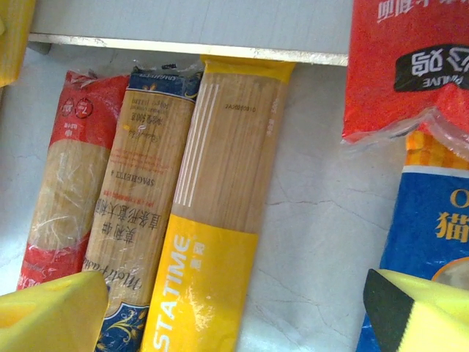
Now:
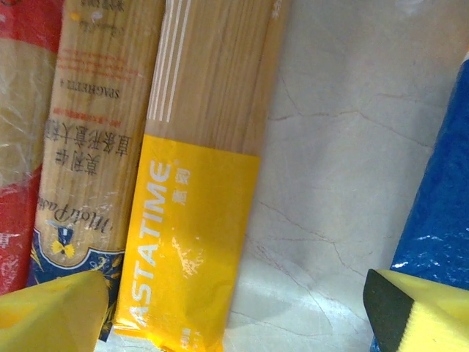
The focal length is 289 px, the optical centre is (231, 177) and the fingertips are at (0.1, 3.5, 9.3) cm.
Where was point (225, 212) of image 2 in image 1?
[231, 277]
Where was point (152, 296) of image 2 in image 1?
[169, 345]
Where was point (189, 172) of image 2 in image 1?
[204, 245]
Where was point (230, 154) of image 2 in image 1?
[235, 232]
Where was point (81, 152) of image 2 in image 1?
[122, 225]
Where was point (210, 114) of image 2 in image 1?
[221, 202]
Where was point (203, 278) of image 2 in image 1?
[212, 332]
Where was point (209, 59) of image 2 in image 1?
[221, 163]
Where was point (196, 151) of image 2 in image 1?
[209, 229]
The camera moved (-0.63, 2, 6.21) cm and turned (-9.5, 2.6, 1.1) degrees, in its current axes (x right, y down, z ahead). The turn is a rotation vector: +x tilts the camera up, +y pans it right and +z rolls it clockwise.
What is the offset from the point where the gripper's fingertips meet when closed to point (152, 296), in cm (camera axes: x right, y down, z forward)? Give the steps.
Same point in image 1: (169, 345)
Lens distortion: small, but the parallax is too slight for a reliable depth
Depth: about 19.3 cm
Right of the camera: about -5.3 cm
Down from the camera: about 8.1 cm
From the fingertips = (right, down, depth) - fingertips = (-5.3, 8.1, 19.3) - (0.1, 3.5, 9.3) = (-5.4, 4.6, 10.0) cm
Between the fingers? no
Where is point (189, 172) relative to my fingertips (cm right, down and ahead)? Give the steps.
Same point in image 1: (204, 245)
Lens distortion: small
Without the rotation = (204, 245) rotated by (9.5, -2.6, -1.1) degrees = (192, 197)
Disparity in y = 197 - 172 = 25 px
Pixels from centre = 197 - 177 = 20 px
Depth = (focal length * move down - pixels from centre * move ahead) / disparity = (289 * 2 - 20 * 6.21) / 25 = (578 - 124.2) / 25 = 453.8 / 25 = 18.2 cm
Right of the camera = (x - centre x) * depth / focal length = (189 - 231) * 18.2 / 289 = -2.6 cm
Down from the camera = (y - centre y) * depth / focal length = (172 - 177) * 18.2 / 289 = -0.3 cm
From the fingertips = (right, down, depth) - fingertips = (-2.6, -0.3, 18.2) - (0.1, 3.5, 9.3) = (-2.7, -3.8, 8.9) cm
Between the fingers? no
